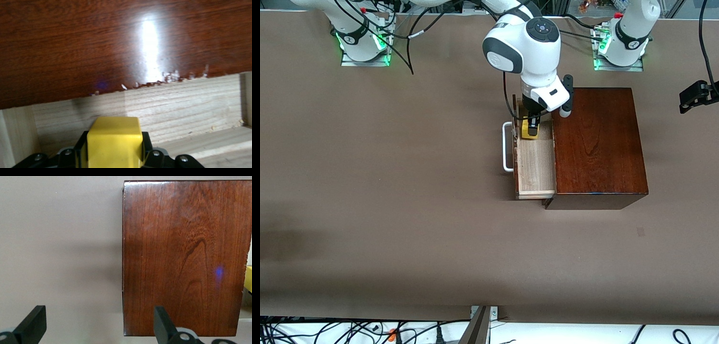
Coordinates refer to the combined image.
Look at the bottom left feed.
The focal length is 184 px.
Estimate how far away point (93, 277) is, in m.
0.614
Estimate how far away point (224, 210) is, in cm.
35.4
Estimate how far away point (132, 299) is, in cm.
39.9
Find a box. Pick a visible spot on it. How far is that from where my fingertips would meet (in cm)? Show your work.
Where the fingertips would meet: at (100, 310), depth ≈ 16.4 cm
Box: at (186, 253), depth ≈ 37.4 cm
Forward = object depth - fingertip depth = 37.4 - 16.4 = 21.0 cm
Right of the fingertips ≈ 16.3 cm
Down from the fingertips ≈ -3.7 cm
Distance = √(forward² + right² + down²) = √(21.0² + 16.3² + (-3.7)²) = 26.8 cm
